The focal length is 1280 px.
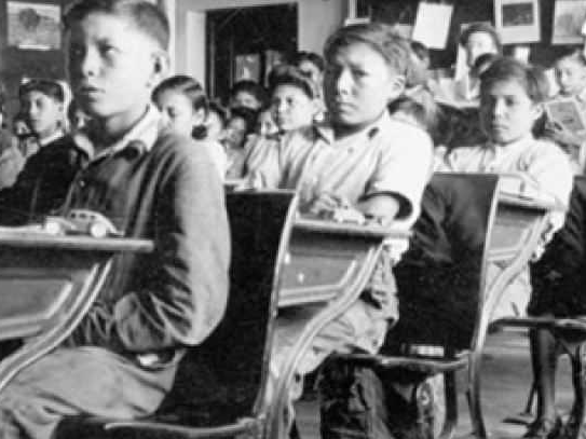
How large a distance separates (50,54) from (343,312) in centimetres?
420

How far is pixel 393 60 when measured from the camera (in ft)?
8.83

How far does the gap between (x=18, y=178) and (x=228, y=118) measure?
11.2 ft

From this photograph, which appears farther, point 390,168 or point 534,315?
point 534,315

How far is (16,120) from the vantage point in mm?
4774

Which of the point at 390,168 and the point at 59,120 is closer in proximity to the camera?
the point at 390,168

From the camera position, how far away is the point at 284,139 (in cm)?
285

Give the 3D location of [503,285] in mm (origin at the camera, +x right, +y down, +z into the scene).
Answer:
(456, 143, 2778)

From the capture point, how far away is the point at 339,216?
216 cm

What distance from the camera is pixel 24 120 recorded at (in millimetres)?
4586

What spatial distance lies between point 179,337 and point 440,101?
342cm

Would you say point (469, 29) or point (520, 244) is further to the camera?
point (469, 29)

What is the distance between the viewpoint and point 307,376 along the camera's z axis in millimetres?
3219

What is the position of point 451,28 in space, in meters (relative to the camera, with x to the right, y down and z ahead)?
(0.76, -0.91, 6.10)

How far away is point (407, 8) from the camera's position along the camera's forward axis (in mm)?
6351

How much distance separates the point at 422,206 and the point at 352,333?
454 millimetres

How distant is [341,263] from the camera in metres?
2.15

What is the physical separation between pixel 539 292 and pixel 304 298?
1.40 metres

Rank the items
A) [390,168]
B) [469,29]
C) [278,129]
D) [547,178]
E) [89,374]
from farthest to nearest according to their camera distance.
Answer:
[469,29] → [278,129] → [547,178] → [390,168] → [89,374]

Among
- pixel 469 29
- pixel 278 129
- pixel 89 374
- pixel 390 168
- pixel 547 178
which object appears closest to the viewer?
pixel 89 374

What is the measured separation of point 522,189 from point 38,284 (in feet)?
6.57

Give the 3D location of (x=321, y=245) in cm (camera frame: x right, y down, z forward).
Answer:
(5, 4, 208)

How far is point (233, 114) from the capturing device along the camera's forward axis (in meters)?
5.52
